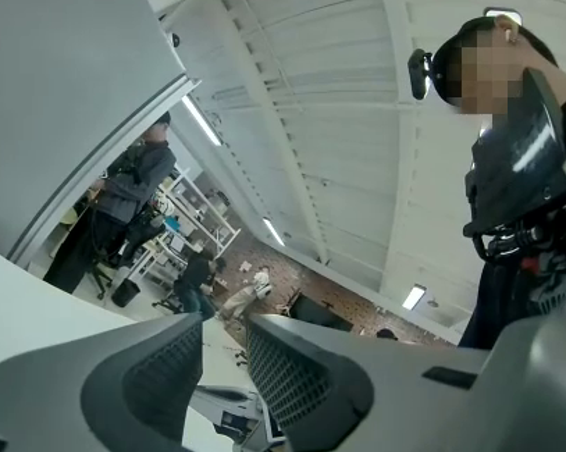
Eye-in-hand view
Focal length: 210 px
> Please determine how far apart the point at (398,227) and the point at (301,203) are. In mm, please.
Close to 1612 mm.
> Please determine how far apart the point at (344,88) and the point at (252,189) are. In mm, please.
Close to 3221 mm.
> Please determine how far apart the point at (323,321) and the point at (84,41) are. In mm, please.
Close to 4561 mm.
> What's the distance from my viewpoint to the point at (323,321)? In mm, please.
Roughly 3989 mm.
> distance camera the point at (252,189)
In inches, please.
184.0 in, roughly.
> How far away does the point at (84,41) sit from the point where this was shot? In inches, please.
Close to 9.4 in.
